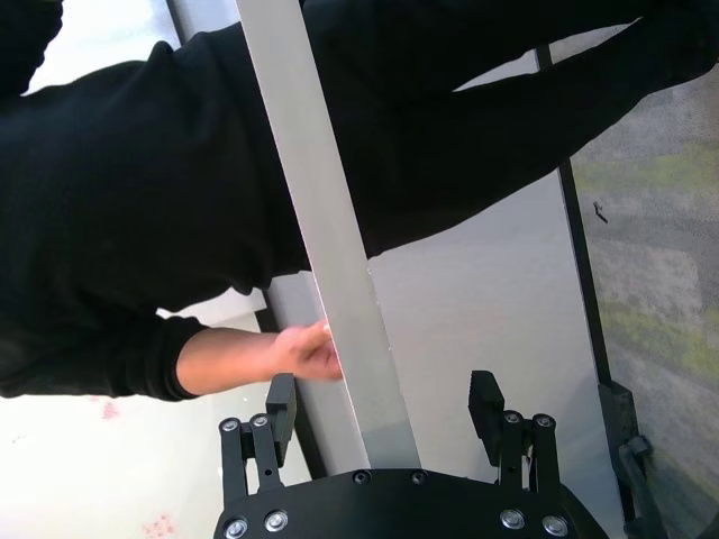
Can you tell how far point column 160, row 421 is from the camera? About 137.4 centimetres from the camera.
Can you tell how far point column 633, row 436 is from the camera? About 156.7 centimetres from the camera.
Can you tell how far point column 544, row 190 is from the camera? About 152.3 centimetres from the camera.
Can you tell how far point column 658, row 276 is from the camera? About 123.4 centimetres from the camera.
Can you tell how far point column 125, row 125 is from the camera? About 51.7 centimetres from the camera.
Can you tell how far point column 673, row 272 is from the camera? About 117.4 centimetres from the camera.
